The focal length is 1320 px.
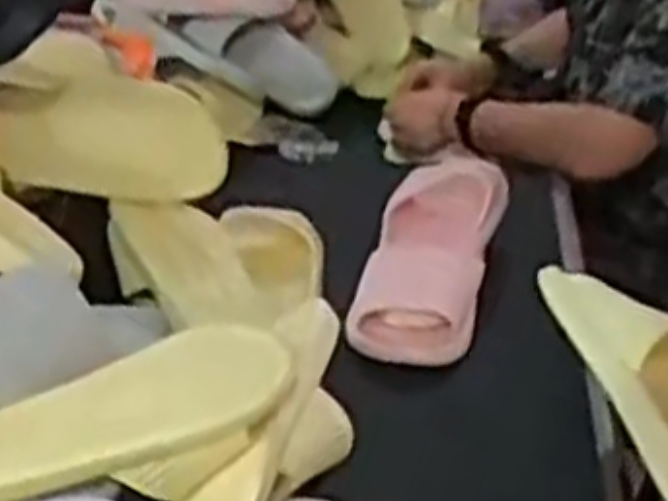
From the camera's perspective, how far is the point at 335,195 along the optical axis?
4.683 feet

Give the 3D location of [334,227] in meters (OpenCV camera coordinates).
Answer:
(0.000, -0.024, 1.359)

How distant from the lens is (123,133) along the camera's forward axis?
119.8 centimetres

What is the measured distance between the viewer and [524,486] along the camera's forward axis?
1095 millimetres

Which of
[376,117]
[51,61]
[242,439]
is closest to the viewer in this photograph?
[242,439]

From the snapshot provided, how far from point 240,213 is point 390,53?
96.0 cm

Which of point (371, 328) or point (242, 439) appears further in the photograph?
point (371, 328)

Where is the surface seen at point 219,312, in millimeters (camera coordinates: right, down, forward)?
(-100, 54, 1140)

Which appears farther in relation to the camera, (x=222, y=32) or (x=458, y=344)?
(x=222, y=32)

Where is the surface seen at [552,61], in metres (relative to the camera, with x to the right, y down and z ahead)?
(0.308, -0.268, 1.894)

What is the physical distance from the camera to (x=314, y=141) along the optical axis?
181.3cm

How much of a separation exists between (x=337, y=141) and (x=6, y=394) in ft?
3.095

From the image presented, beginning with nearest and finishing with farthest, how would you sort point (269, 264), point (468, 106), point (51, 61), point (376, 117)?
1. point (269, 264)
2. point (51, 61)
3. point (468, 106)
4. point (376, 117)

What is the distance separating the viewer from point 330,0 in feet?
7.024

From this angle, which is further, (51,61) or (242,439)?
(51,61)

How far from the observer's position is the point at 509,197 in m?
1.285

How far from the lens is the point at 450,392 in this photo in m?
1.133

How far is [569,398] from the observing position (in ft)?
3.689

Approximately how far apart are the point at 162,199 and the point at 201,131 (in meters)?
0.080

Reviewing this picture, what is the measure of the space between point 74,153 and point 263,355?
1.375 ft

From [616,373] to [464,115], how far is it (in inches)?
33.03

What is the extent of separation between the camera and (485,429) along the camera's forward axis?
110.9 centimetres

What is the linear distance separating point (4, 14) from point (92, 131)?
14.1cm
